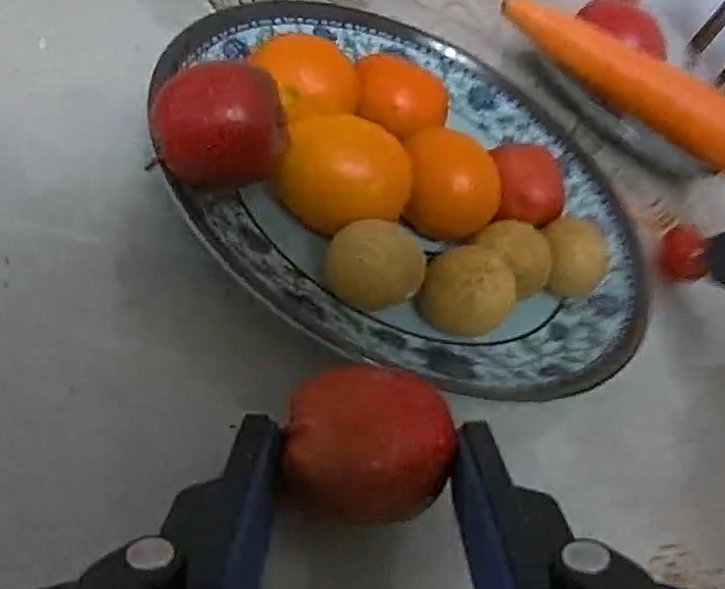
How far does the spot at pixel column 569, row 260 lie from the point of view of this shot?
0.180 m
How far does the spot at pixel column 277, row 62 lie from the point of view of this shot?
0.162 m
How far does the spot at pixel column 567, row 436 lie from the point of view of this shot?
0.172 m
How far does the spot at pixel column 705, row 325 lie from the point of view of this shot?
0.245 m
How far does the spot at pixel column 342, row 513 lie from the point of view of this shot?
0.111 m
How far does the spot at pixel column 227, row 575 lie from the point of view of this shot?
0.075 m
